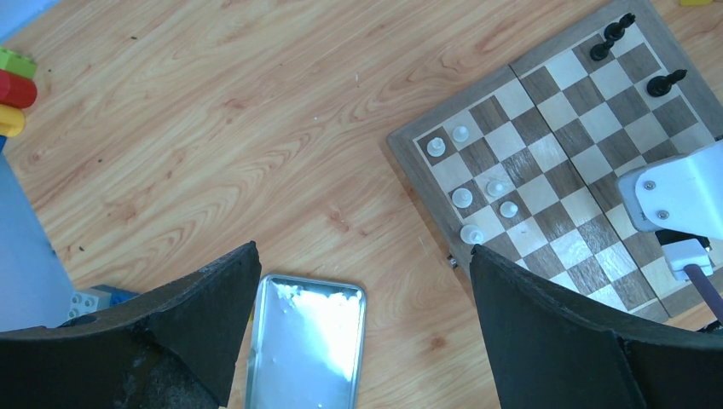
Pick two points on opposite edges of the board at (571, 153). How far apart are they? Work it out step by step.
Actual size ~ 28.5 cm
Edge pixels: (516, 61), (669, 317)
Size in the image = sqrt((669 - 516)**2 + (317 - 61)**2) = 298 px
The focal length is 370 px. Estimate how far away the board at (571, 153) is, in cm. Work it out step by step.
Depth = focal length * actual size / size in the image = 370 * 28.5 / 298 = 35.4 cm
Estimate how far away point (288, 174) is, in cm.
41.7
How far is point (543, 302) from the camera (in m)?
0.089
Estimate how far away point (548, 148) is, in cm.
36.0
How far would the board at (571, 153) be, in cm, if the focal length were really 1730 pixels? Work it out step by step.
Depth = focal length * actual size / size in the image = 1730 * 28.5 / 298 = 165.5 cm
